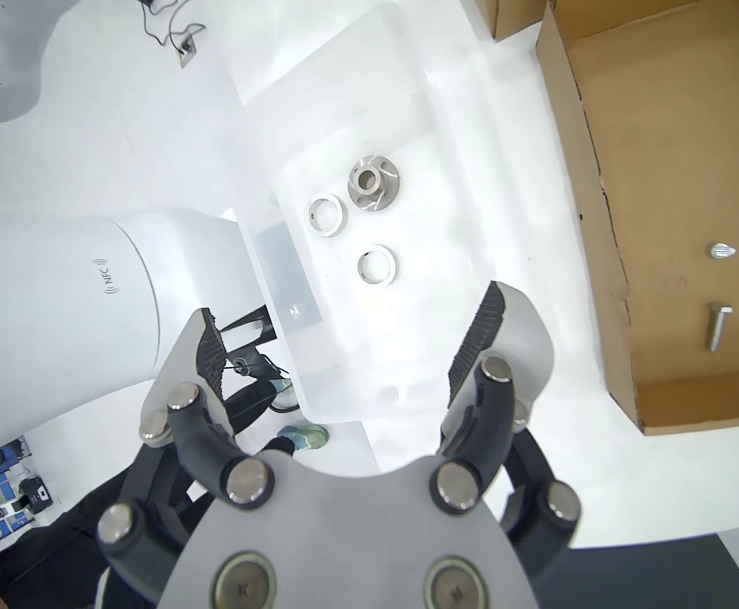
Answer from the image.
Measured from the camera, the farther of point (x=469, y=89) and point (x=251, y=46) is point (x=251, y=46).
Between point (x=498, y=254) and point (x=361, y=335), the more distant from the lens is point (x=361, y=335).
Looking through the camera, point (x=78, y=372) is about 25 cm away.
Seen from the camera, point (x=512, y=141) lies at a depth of 24 cm.
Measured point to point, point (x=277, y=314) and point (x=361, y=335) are 11 cm apart.
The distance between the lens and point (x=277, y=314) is 26 cm.
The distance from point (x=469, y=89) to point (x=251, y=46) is 27 cm.
